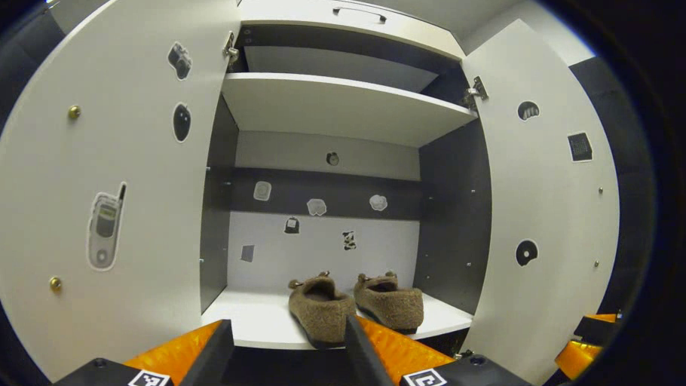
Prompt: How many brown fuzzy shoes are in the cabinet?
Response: There are two brown fuzzy shoes in the cabinet.

Prompt: Report the depth value at the spot at (362, 280).
Response: 43.9 centimeters

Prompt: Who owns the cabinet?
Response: The photo doesn't show who owns the cabinet, so I can't tell.

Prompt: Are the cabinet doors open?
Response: Yes, they are open.

Prompt: What is the distance between the camera and the back panel located at (327, 238)?
Response: 59.4 centimeters

